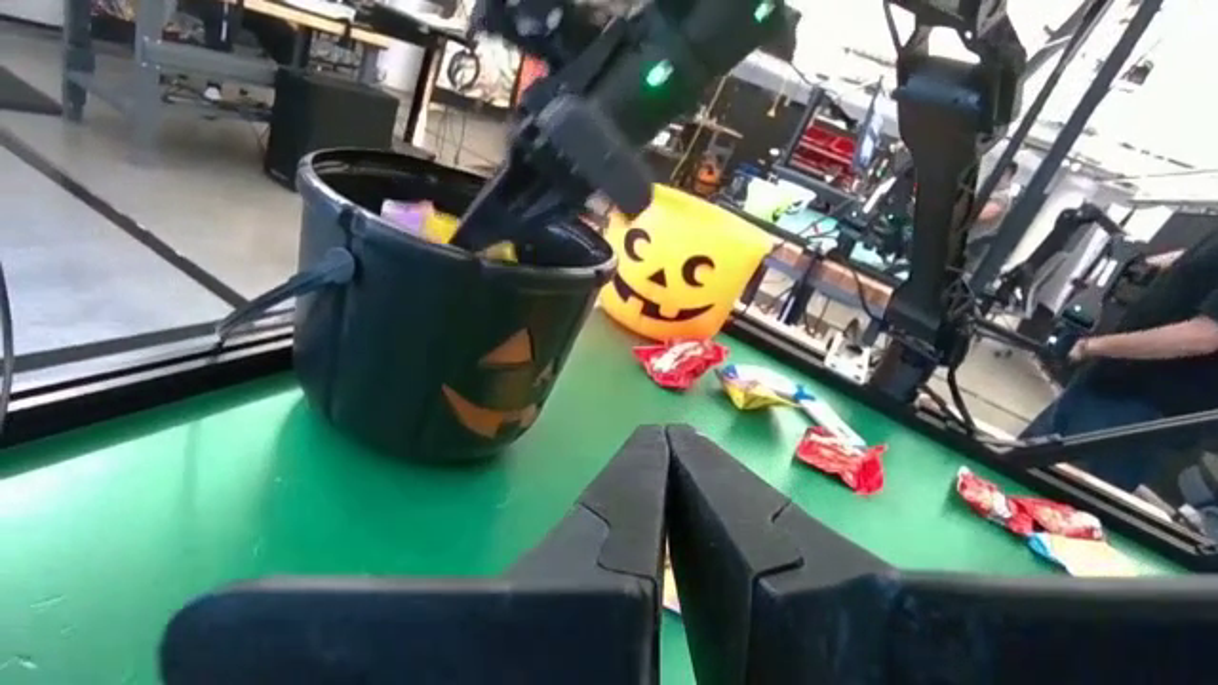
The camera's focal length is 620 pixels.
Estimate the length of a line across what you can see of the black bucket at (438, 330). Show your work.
Real size ≈ 14.3 cm
Edge pixels: (301, 250), (558, 374)
Size in the image = √((558 − 301)² + (374 − 250)²) = 285 px
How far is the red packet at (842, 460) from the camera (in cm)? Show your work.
Real size ≈ 7.4 cm
Edge pixels: (797, 446), (882, 473)
Size in the image = √((882 − 797)² + (473 − 446)²) = 89 px
Depth = focal length × real size / size in the image = 620 × 7.4 / 89 = 51.6 cm
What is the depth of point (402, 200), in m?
0.400
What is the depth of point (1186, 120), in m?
3.824
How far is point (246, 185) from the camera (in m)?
3.087
